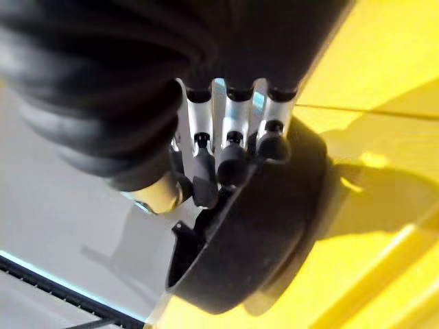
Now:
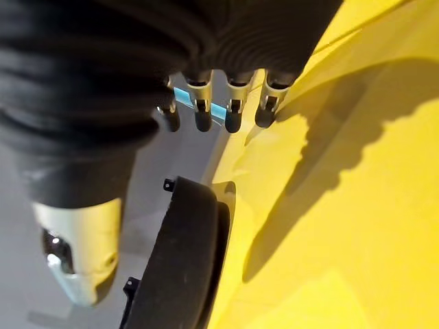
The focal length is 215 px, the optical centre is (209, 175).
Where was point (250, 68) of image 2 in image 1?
on the gripper
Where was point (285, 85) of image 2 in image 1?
on the gripper
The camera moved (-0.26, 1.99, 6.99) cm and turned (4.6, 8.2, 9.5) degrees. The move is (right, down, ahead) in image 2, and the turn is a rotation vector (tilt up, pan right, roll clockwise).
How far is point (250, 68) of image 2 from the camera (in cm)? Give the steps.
Same point in image 1: it moves with the camera, so can't triangulate
Estimated depth ≈ 8.4 cm
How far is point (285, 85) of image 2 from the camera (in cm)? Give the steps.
Same point in image 1: it moves with the camera, so can't triangulate
Estimated depth ≈ 10.3 cm
